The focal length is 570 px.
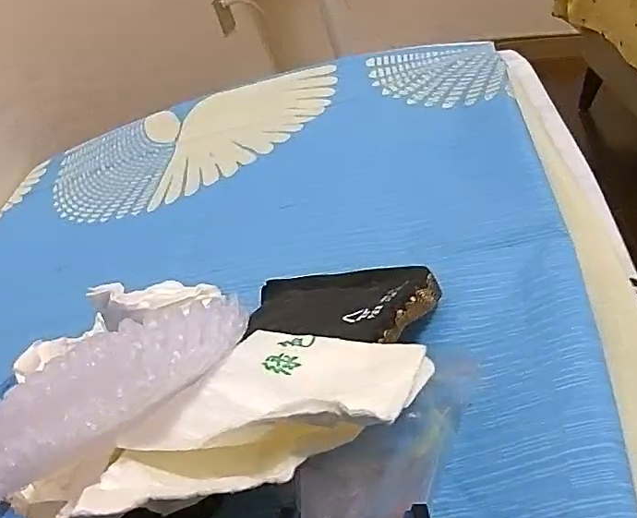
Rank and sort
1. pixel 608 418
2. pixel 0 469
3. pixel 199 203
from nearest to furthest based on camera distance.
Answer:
1. pixel 0 469
2. pixel 608 418
3. pixel 199 203

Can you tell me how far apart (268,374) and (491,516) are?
0.229 ft

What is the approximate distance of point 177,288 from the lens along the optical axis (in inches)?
8.97

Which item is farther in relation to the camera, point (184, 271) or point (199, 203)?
point (199, 203)

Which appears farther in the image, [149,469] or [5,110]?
[5,110]

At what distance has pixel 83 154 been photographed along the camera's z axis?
1.669 ft

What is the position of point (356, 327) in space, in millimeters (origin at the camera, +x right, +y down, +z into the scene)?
(13, 22, 185)

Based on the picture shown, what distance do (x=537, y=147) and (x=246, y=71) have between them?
3.652 ft

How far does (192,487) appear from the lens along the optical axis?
0.117 meters

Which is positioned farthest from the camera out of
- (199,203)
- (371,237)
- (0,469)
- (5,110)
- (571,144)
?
(5,110)

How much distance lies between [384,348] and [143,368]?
6.4cm

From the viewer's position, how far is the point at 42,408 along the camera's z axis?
0.384 ft

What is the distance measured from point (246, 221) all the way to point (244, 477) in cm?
20.3

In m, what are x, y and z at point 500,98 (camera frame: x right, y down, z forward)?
(0.103, -0.098, 0.312)

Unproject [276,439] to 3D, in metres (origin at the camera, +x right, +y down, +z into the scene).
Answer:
(-0.010, 0.042, 0.130)

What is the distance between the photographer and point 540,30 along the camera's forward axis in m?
1.346

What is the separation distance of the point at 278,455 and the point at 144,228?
255 millimetres

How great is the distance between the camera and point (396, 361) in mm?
144

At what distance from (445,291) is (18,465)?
0.159 m

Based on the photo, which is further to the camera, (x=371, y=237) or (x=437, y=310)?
(x=371, y=237)

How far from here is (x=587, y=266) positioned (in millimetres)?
200

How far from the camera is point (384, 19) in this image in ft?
4.522

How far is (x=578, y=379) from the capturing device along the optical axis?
0.158m
